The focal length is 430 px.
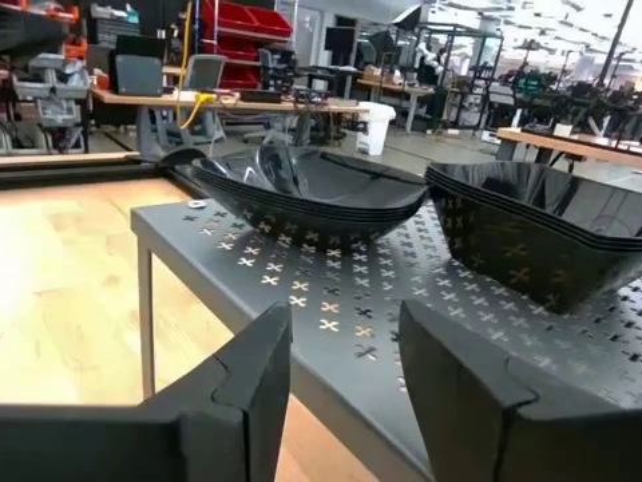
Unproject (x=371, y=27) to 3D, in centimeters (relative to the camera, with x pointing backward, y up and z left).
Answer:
(-567.8, 277.5, -64.6)

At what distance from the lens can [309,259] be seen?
177mm

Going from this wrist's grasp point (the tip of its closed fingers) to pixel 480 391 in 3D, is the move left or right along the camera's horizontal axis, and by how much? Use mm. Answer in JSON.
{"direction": "right", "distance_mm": 19}

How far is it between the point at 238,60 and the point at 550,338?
18.472 ft

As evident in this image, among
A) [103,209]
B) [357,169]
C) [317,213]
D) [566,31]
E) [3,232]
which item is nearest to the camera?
[317,213]

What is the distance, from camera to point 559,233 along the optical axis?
14.7cm

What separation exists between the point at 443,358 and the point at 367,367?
1.54 inches

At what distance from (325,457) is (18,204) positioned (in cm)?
55.2

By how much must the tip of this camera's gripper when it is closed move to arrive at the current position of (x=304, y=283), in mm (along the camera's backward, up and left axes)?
(-47, 4, 12)

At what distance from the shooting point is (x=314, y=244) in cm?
18.5

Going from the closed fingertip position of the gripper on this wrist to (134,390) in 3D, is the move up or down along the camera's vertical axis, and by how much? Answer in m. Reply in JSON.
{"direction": "down", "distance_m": 0.085}

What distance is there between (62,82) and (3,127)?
0.349 m

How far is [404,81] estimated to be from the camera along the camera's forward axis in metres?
5.633

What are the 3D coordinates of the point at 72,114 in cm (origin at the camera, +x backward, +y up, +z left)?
(-213.5, 64.1, 125.9)

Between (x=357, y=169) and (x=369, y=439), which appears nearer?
(x=369, y=439)

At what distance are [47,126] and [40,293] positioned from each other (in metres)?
2.112

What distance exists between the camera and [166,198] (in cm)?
66.7

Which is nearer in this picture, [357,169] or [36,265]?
[357,169]

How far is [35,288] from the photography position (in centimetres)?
39.2

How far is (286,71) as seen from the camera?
5.244 metres

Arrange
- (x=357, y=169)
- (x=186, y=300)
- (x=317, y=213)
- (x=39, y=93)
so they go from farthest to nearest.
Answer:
(x=39, y=93), (x=186, y=300), (x=357, y=169), (x=317, y=213)

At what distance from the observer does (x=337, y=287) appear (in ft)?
0.516

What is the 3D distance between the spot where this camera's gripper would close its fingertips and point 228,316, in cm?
5.1

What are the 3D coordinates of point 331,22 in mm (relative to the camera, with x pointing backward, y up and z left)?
(-5639, 2837, -125)

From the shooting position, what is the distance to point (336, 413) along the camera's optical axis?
0.106 metres

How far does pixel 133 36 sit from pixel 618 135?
265.4cm

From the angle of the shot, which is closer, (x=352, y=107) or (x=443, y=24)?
(x=352, y=107)
